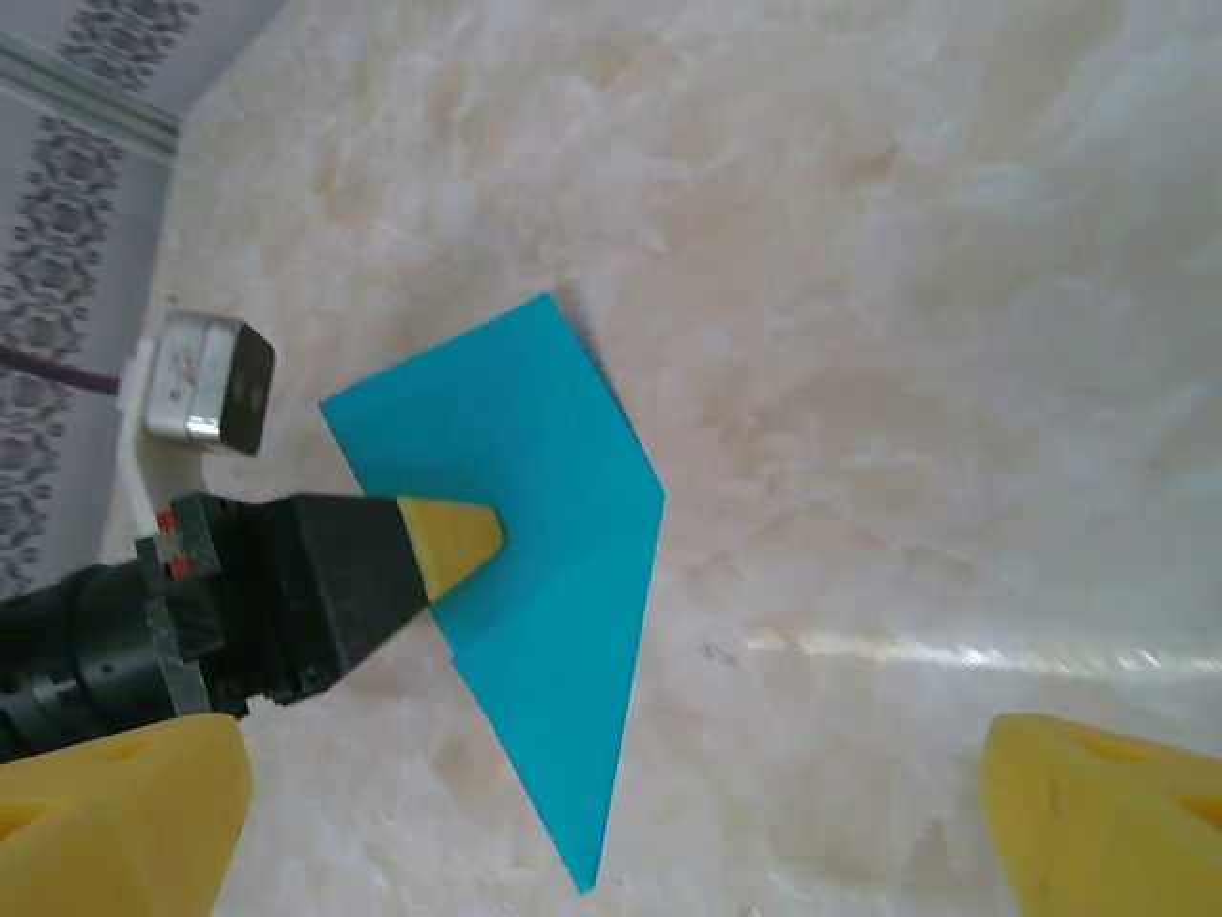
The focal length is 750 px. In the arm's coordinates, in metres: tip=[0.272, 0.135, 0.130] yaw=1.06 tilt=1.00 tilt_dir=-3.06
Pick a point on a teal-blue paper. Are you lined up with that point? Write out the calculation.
Teal-blue paper: at (503, 419)
Where the gripper would land if lowered straight down: (942, 731)
Offset right in the picture ~ -0.131 m
Offset up in the picture ~ 0.108 m
Picture right, in the arm's axes = (cos(yaw), sin(yaw)) = (cos(1.06), sin(1.06)) = (0.489, 0.872)
Picture up, in the arm's axes = (-sin(yaw), cos(yaw)) = (-0.872, 0.489)
Move = offset right * picture right + offset up * picture up = -0.131 * (0.489, 0.872) + 0.108 * (-0.872, 0.489) = (-0.158, -0.061) m
Goal = tip + move = (0.272, 0.135) + (-0.158, -0.061) = (0.114, 0.074) m
Length of the move = sqrt((-0.158)**2 + (-0.061)**2) = 0.169 m
Lined up (within 0.02 m)? 0.169 >= 0.02, so no
